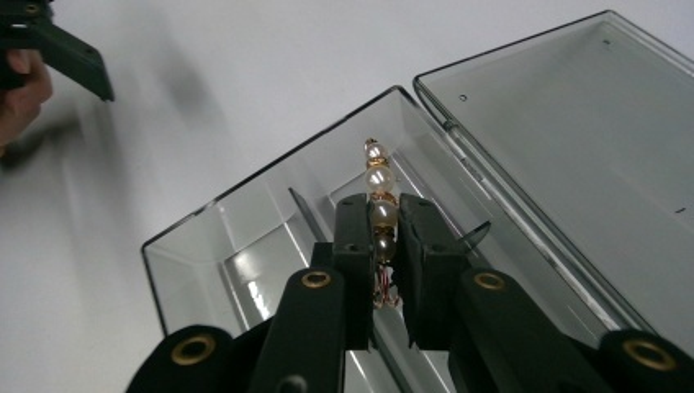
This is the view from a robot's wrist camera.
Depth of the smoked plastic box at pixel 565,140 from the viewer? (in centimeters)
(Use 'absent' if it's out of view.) 16.4 cm.
